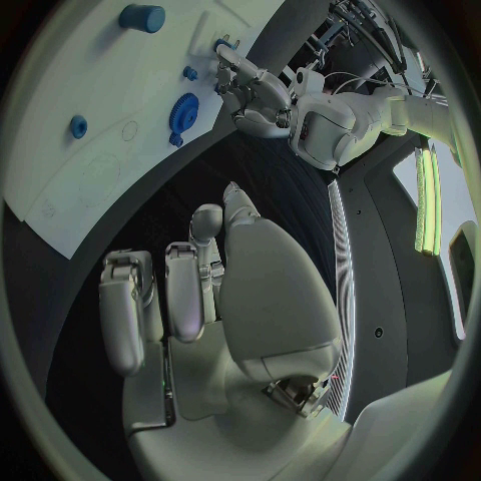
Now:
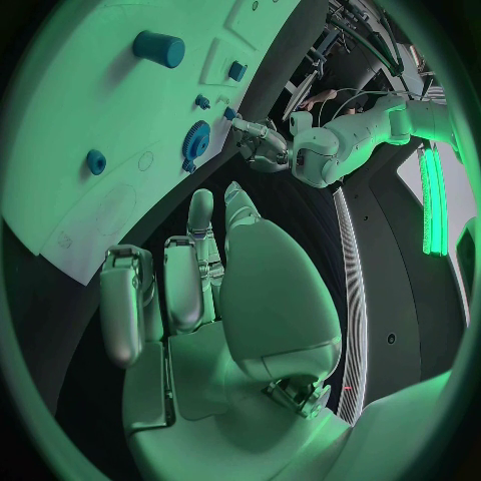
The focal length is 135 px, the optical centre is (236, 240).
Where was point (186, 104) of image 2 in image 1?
[173, 75]
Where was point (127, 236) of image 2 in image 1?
[112, 210]
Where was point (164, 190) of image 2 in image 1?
[150, 164]
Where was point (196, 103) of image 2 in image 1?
[184, 75]
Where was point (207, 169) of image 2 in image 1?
[197, 147]
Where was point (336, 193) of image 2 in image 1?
[330, 186]
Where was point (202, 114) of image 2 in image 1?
[190, 86]
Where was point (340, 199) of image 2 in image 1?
[334, 192]
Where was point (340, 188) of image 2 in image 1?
[335, 181]
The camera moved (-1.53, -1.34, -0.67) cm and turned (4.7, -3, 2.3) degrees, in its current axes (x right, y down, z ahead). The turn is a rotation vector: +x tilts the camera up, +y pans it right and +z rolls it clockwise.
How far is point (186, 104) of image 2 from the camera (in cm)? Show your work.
Match in image 1: (173, 75)
Lens distortion: too large to triangulate
Depth ~ 13.4 cm
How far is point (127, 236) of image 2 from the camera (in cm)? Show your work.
Match in image 1: (112, 210)
Lens distortion: too large to triangulate
Depth ~ 18.4 cm
